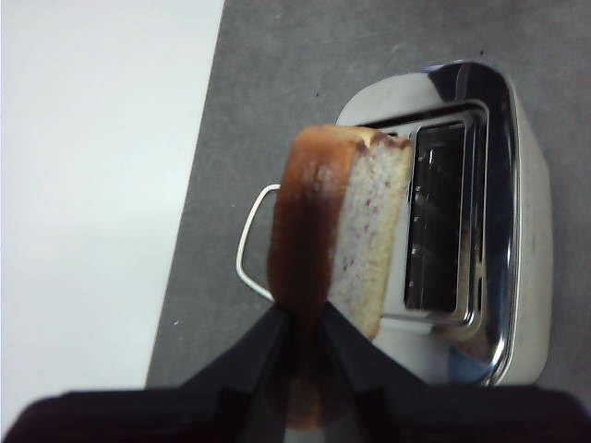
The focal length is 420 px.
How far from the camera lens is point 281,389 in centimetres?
9.9

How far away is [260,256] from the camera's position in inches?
25.67

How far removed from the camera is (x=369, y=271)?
5.55 inches

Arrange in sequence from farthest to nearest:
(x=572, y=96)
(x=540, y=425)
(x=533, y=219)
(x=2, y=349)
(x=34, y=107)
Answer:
(x=34, y=107)
(x=2, y=349)
(x=572, y=96)
(x=533, y=219)
(x=540, y=425)

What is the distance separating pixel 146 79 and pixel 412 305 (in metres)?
0.658

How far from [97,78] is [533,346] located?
70.9cm

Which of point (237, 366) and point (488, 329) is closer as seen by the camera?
point (237, 366)

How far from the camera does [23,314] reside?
0.597 meters

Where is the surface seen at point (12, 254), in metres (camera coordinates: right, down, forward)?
(-0.406, 0.045, 0.590)

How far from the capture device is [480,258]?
0.907 ft

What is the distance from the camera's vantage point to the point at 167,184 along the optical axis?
775 mm

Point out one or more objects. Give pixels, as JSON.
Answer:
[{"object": "white wire handle", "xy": [241, 245]}]

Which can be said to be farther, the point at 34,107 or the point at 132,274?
the point at 132,274

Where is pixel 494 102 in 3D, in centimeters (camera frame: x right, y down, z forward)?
(13.3, -8.2, 29.1)

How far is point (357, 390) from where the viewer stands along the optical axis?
7.2 cm

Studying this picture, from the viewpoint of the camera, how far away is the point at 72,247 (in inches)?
25.57

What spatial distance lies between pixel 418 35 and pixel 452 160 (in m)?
0.350

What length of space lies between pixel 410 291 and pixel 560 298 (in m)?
0.198
